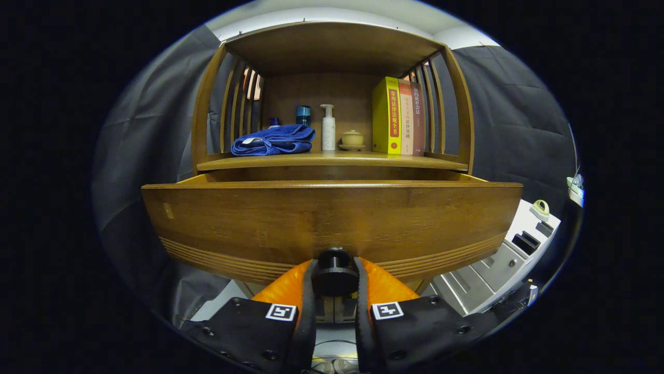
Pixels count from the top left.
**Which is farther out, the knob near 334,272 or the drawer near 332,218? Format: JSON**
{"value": "drawer"}

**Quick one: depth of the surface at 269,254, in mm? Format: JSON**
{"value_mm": 144}

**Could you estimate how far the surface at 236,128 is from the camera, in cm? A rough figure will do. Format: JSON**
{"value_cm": 39}

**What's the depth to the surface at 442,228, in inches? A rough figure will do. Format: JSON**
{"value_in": 6}

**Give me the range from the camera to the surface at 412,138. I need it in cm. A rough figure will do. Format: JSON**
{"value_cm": 43}

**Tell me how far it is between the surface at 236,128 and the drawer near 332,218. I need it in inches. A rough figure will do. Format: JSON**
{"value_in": 18}

